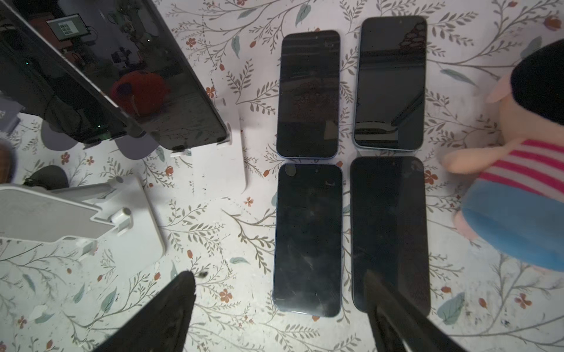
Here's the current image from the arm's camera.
Interpolating halfway from the plush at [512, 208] toward the phone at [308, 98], is the new point to the left or right of where you started? Left
If someone wants the gripper to touch the plush, which way, left or right, should they move it in the camera's view? Right
Taking the top-left corner as the origin, which would have the maximum y pixel coordinate, the phone or the plush? The plush
Advising a photographer using on-camera flash on two matching objects: which risks being underexposed, the plush or the phone? The phone
